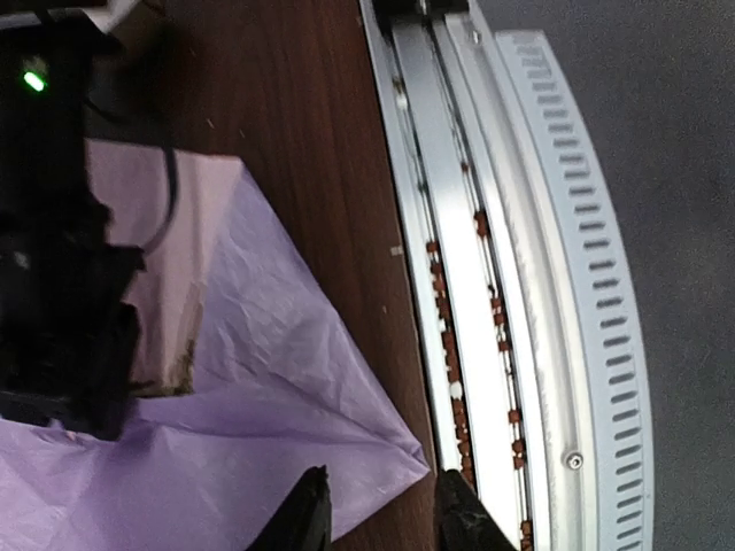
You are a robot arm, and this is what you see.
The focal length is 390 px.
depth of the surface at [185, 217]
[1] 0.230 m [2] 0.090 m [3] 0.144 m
[1]
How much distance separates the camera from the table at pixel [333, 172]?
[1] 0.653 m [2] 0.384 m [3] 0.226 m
[3]
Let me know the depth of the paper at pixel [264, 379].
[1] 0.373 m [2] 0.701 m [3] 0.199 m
[3]
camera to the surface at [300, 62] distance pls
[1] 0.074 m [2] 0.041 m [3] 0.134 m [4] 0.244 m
[4]
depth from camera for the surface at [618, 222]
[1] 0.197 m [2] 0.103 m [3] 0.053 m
[1]
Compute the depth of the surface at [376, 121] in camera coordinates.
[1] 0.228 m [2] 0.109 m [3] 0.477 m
[1]
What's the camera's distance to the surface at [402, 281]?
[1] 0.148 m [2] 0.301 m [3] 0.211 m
[3]
